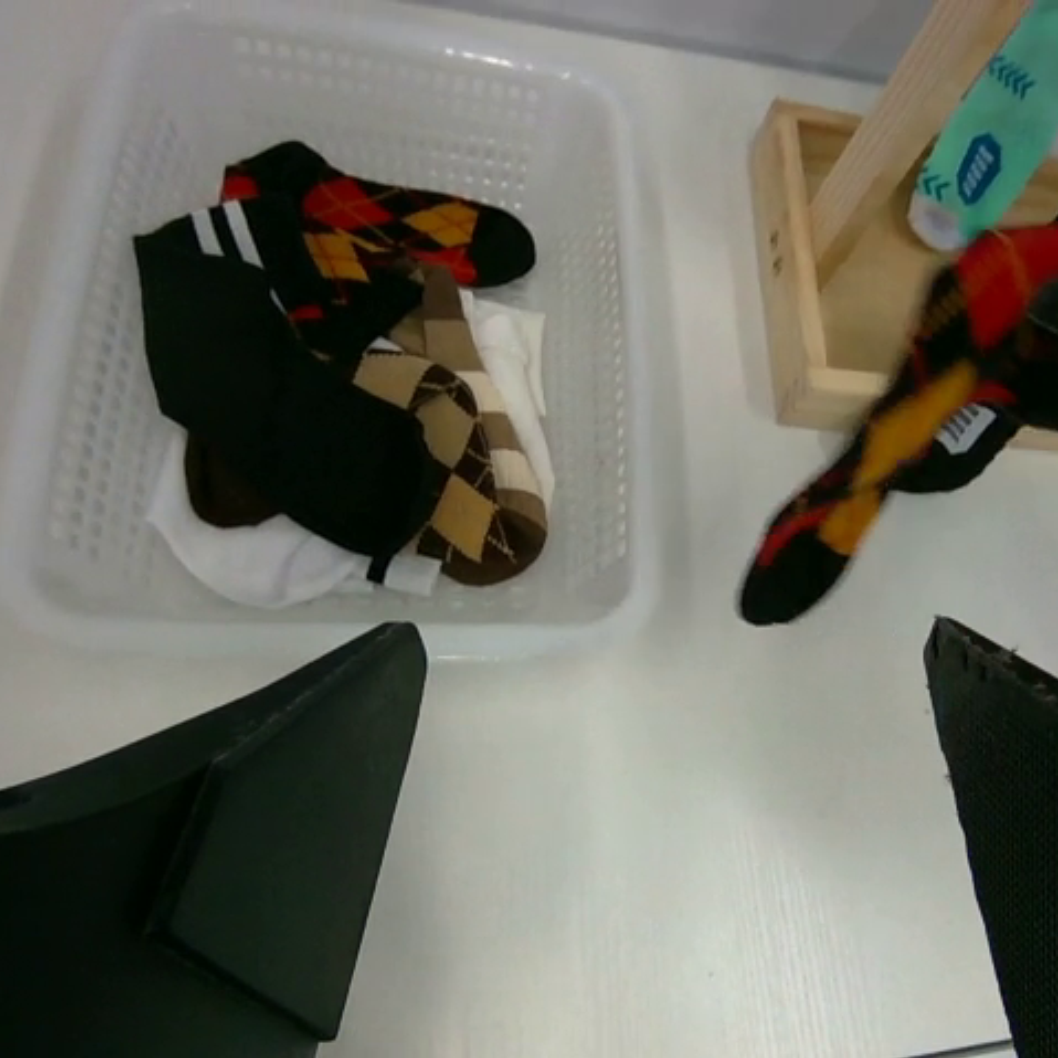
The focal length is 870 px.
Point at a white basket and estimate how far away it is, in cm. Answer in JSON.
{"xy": [204, 82], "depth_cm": 46.1}
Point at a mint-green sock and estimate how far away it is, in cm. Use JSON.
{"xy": [995, 142], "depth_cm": 62.9}
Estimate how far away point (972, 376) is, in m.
0.272
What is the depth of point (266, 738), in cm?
9.5
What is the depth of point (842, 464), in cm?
32.1
